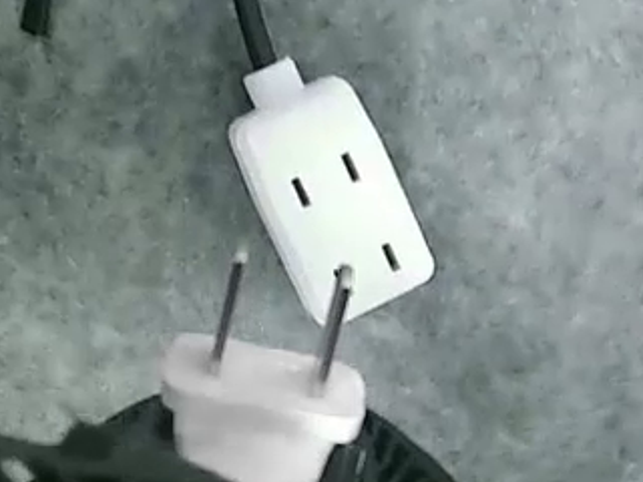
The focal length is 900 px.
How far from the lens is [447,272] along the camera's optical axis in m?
0.222

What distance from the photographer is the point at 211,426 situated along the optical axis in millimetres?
110

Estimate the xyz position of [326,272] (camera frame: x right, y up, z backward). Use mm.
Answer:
(1, -7, -197)

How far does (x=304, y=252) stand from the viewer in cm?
19.5

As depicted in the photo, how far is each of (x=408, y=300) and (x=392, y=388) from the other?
2.3cm

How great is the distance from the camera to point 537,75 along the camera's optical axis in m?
0.215

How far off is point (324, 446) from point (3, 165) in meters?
0.124

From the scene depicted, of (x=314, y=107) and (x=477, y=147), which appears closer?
(x=314, y=107)

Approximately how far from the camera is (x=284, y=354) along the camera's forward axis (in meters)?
0.115

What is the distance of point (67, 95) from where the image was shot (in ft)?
0.659

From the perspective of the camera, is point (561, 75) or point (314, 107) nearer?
point (314, 107)

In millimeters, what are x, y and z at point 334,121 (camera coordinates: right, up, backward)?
(3, 25, -192)

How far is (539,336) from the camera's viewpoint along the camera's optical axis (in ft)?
0.749

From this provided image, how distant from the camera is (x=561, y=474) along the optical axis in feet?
0.775

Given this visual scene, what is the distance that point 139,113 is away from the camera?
8.02 inches

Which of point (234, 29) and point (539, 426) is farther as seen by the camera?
point (539, 426)

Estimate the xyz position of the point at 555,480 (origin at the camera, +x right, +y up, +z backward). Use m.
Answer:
(0.061, -0.063, -0.236)

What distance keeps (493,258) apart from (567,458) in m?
0.059

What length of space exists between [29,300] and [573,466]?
14.4cm

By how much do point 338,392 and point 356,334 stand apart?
0.362ft

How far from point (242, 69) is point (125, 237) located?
0.047 m
